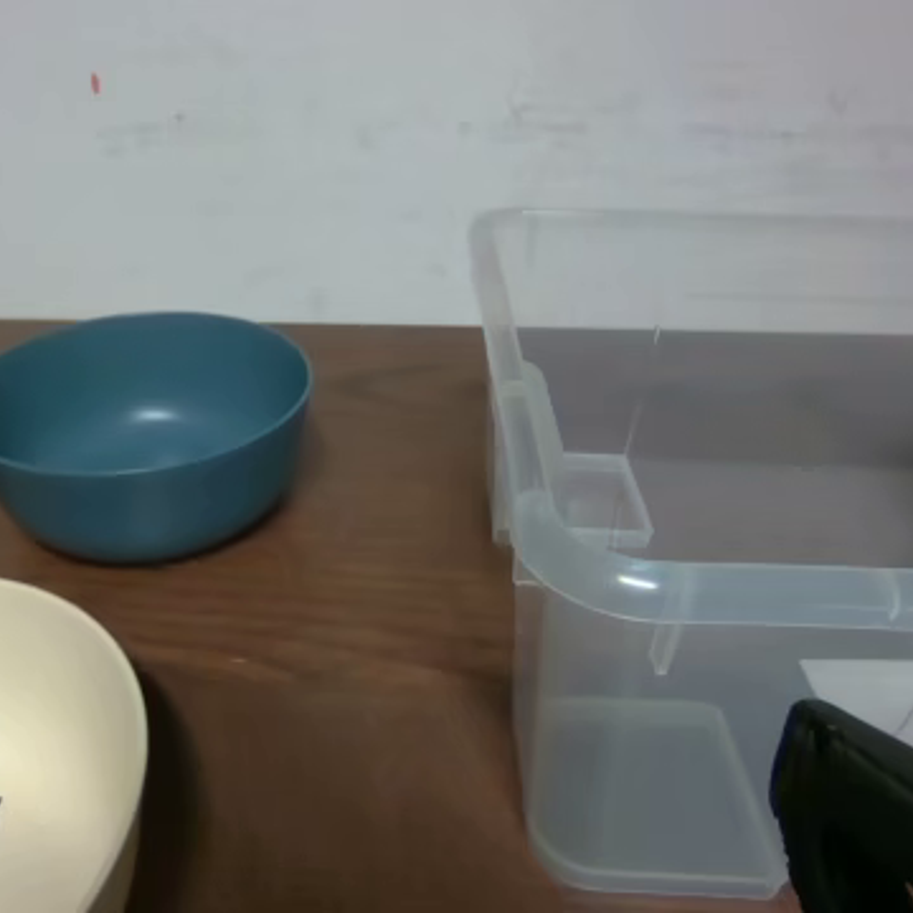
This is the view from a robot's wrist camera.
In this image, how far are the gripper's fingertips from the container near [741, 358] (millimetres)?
374
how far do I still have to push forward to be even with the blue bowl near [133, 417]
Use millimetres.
360
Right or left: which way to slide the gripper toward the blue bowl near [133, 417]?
left
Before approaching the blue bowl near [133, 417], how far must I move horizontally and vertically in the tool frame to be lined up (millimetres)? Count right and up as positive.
[-133, -113]
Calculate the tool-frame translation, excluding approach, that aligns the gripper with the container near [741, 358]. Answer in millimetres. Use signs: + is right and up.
[187, -63]
